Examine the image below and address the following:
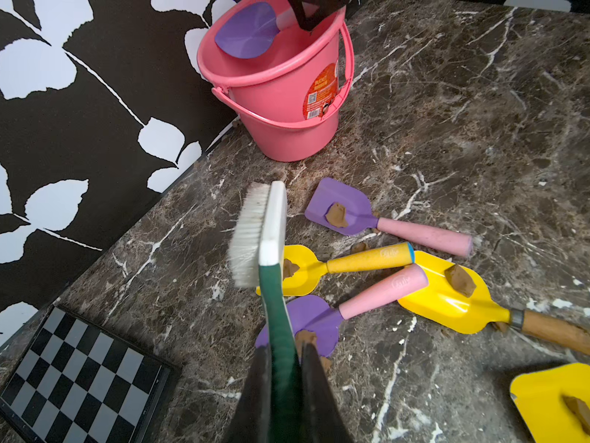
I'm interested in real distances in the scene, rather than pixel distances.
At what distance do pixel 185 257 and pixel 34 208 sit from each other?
0.256 m

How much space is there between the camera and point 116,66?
1.206ft

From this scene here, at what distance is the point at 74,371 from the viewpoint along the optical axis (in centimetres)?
33.9

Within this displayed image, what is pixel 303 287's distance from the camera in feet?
1.096

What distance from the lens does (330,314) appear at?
0.309 m

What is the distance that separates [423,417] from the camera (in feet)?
0.845

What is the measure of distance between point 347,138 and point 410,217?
17.1cm

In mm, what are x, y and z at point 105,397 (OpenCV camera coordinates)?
(-247, 213, 313)

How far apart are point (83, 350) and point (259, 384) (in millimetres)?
429

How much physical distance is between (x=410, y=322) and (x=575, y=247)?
191 mm

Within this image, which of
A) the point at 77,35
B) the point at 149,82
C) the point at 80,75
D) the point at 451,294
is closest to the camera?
the point at 451,294

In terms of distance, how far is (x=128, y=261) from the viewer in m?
0.442

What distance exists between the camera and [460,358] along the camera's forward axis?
0.271 meters

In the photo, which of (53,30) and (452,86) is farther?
(452,86)

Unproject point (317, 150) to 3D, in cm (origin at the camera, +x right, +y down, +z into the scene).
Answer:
(3.7, -11.5, 42.5)

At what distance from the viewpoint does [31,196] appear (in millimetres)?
372

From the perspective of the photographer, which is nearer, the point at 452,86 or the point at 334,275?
the point at 334,275
